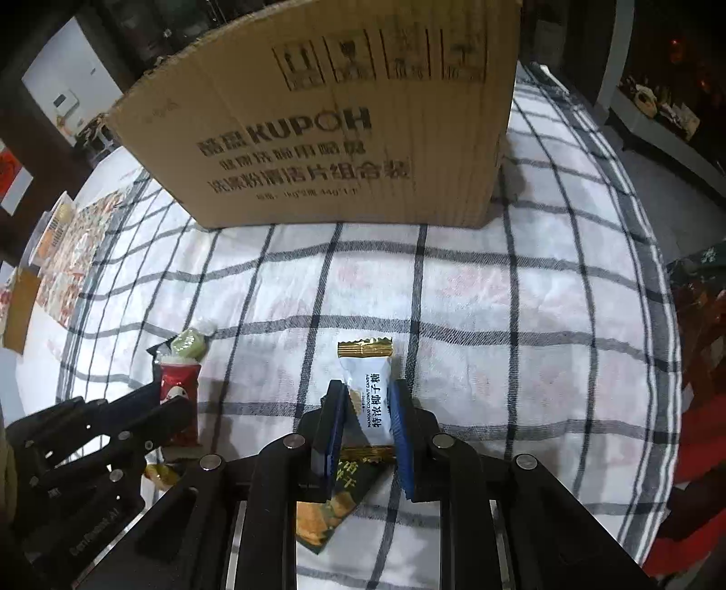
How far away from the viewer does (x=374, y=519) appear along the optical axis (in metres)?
0.123

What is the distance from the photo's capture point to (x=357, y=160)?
13.0cm

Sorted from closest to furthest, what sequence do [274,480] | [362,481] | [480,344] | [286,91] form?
[274,480] → [286,91] → [362,481] → [480,344]

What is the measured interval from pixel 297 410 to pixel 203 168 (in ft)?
0.533

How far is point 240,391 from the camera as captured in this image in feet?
0.530

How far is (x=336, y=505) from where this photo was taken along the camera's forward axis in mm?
119

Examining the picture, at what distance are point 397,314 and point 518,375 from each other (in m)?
0.079

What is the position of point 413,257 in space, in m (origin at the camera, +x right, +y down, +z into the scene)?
(0.029, -0.035, 0.174)

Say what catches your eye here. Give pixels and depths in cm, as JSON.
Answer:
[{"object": "white candy", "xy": [370, 390], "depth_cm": 11.9}]

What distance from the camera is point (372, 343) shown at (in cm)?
13.1

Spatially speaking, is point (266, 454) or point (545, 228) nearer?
point (266, 454)

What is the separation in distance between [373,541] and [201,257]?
0.814ft

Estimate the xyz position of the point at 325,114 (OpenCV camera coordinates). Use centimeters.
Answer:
(-1.9, -8.9, 10.2)

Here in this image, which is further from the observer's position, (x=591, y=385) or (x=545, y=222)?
(x=545, y=222)

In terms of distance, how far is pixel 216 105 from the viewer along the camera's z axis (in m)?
0.093

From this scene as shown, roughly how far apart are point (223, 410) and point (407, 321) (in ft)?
0.434

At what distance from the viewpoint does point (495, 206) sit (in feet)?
0.582

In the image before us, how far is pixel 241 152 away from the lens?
127 millimetres
